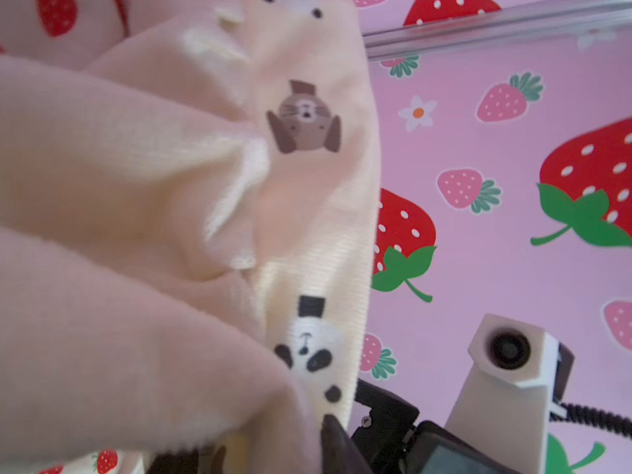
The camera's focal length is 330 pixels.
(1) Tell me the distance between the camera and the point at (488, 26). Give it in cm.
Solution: around 58.5 centimetres
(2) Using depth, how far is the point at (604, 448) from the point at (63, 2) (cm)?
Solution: around 69.9 centimetres
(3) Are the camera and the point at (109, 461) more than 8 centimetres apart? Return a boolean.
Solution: true
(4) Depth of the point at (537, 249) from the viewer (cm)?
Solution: around 55.2 centimetres
